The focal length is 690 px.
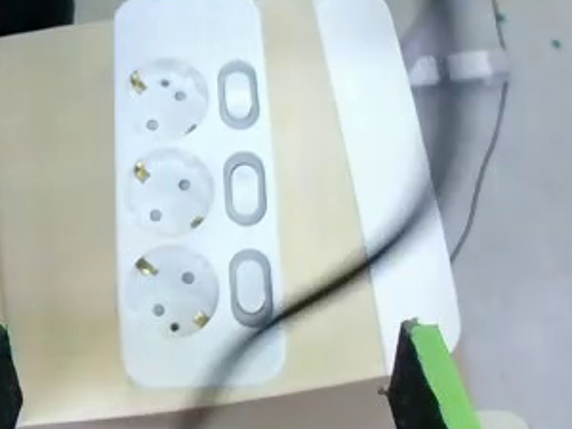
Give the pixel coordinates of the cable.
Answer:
(344, 279)

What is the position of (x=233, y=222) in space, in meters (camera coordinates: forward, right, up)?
(0.286, -0.022, -0.003)

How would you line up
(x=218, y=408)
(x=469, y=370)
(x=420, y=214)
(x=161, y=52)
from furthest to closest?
(x=469, y=370) → (x=218, y=408) → (x=420, y=214) → (x=161, y=52)

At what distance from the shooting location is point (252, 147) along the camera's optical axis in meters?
0.292

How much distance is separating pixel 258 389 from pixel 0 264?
0.136 m

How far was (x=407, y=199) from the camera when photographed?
0.335 metres

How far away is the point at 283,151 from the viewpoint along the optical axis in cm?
33.2

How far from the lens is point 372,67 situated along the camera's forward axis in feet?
1.131

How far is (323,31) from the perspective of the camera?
34.5 cm

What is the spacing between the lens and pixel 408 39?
114.9 cm

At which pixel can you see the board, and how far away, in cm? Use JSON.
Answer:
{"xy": [40, 248], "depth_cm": 31.3}

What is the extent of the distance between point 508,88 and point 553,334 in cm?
51.2

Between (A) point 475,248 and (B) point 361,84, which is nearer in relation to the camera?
(B) point 361,84

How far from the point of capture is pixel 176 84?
0.294m

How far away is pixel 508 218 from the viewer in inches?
53.09

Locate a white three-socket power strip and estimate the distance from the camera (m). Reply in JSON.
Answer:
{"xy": [187, 216], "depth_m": 0.285}

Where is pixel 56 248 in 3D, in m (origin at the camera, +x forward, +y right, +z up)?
(0.314, -0.108, -0.017)

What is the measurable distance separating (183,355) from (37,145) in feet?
0.424

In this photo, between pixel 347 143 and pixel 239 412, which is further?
pixel 239 412

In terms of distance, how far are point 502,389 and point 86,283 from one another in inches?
45.46
